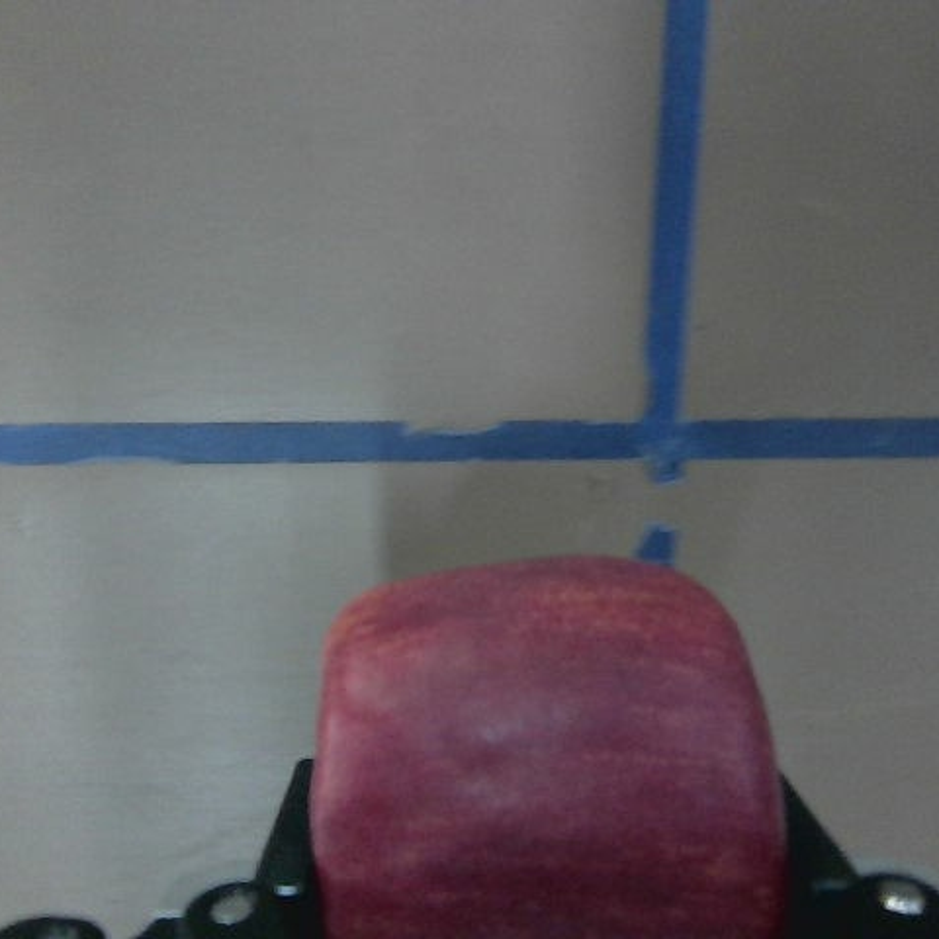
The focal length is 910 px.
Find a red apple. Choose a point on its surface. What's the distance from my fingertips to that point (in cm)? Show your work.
Where the fingertips would meet: at (531, 798), depth ≈ 16.0 cm
Red apple: at (544, 752), depth ≈ 13.7 cm
Ahead = object depth - fingertip depth = 13.7 - 16.0 = -2.3 cm
Right of the fingertips ≈ 0.0 cm
Down from the fingertips ≈ -1.5 cm
Straight-line distance = √(ahead² + right² + down²) = √((-2.3)² + 0.0² + (-1.5)²) = 2.7 cm
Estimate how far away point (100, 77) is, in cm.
21.0
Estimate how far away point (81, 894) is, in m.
0.245
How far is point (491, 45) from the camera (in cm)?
21.0
